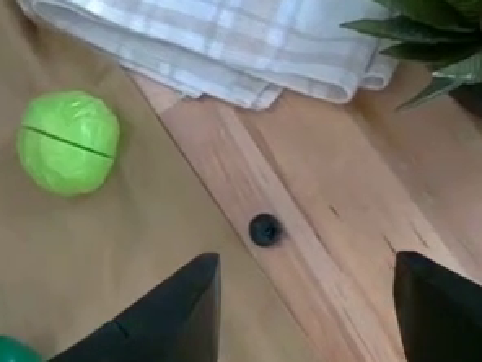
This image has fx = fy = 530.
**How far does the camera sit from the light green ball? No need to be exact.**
Maybe 250 mm.

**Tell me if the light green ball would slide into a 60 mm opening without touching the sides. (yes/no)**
Yes

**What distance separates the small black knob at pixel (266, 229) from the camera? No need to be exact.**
It's 251 mm away.

